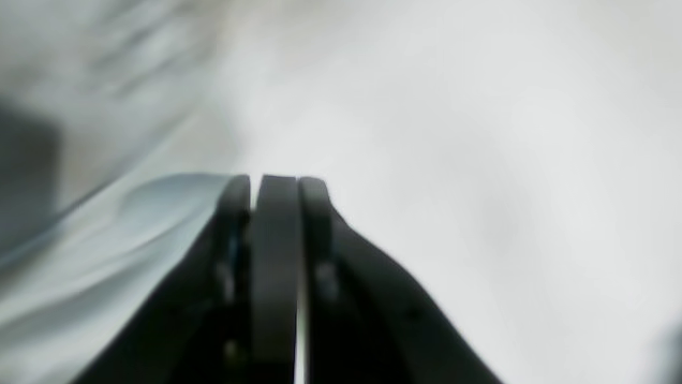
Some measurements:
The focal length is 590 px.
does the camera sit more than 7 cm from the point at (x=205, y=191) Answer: yes
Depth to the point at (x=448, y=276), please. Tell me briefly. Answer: Roughly 19.6 cm from the viewpoint.
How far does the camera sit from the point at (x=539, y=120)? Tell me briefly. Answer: About 19.2 cm.
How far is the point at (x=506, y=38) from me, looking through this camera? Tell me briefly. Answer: Roughly 18.2 cm.
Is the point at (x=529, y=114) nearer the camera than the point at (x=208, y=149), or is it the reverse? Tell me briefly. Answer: The point at (x=208, y=149), it seems.
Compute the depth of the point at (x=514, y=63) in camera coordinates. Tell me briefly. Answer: Close to 18.5 cm.
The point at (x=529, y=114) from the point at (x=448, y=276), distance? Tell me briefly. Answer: Roughly 5.6 cm in a straight line.
